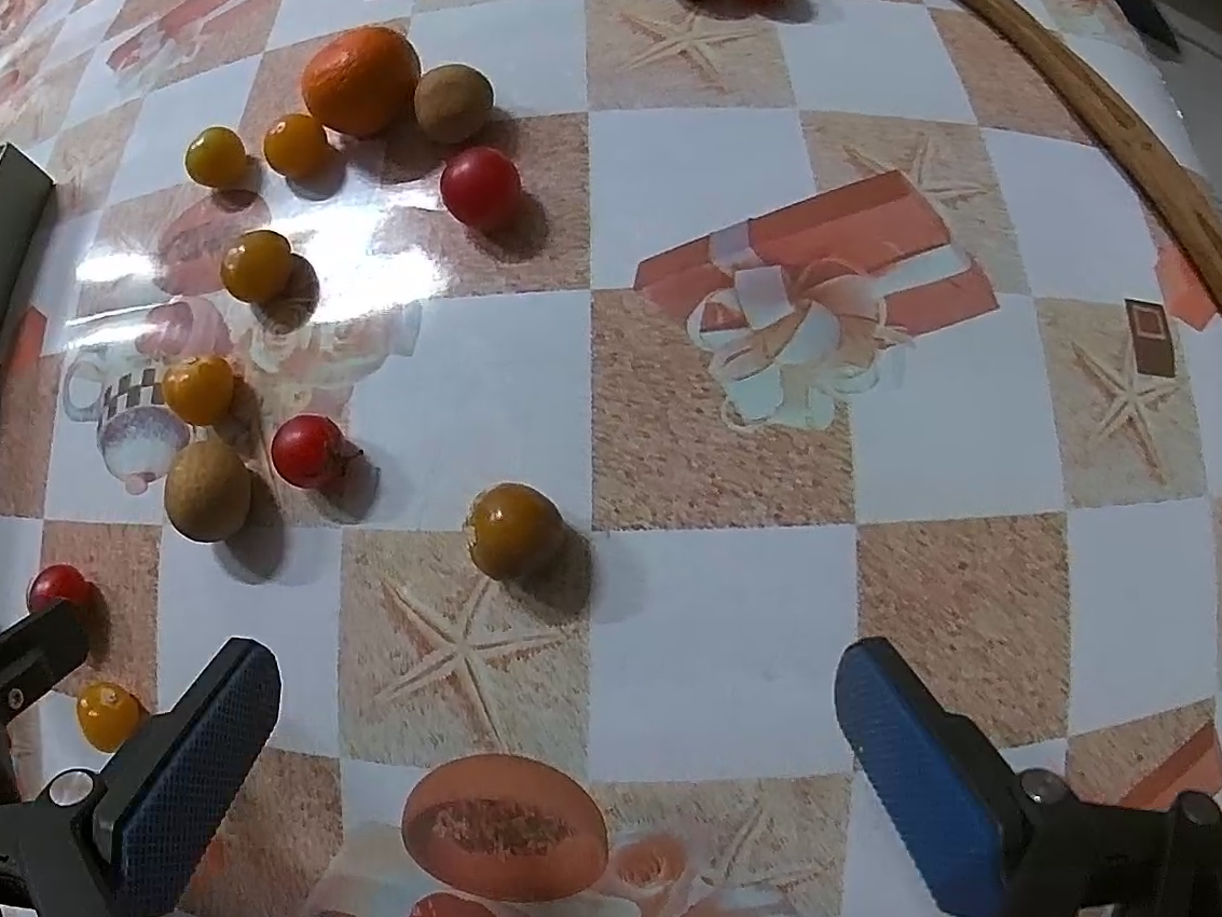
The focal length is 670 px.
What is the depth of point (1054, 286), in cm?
15.3
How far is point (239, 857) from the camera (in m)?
0.153
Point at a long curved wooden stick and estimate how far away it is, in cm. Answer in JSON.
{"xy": [1034, 43], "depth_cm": 15.9}
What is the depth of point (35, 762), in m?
0.169
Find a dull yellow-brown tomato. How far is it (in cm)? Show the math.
Pixel: (515, 531)
Edges: (476, 567), (546, 498)
Size in pixels = √((546 - 476)² + (567 - 498)²) = 98 px
Physical size ≈ 2.2 cm
Distance from the camera = focal length × physical size / size in pixels = 670 × 2.2 / 98 = 15.0 cm
